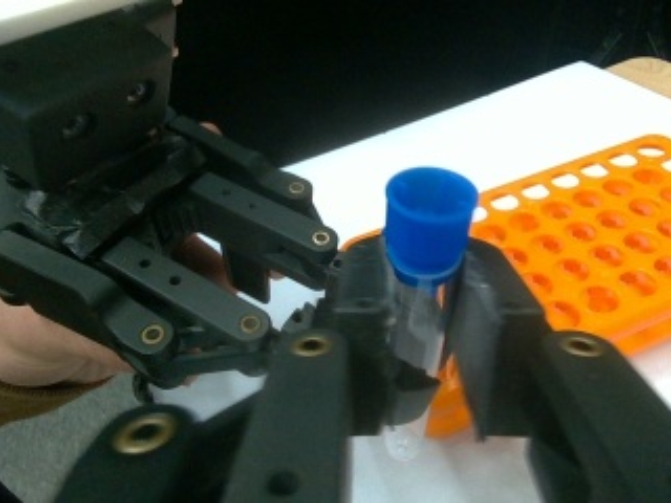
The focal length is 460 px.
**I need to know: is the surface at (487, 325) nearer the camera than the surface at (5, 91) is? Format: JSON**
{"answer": true}

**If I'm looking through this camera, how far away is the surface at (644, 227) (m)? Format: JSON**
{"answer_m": 0.241}

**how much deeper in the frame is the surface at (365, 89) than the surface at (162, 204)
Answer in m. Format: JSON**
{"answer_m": 0.949}

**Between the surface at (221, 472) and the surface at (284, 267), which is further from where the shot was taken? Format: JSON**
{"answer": "surface at (284, 267)"}

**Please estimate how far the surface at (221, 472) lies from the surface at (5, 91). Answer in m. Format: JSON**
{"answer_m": 0.098}

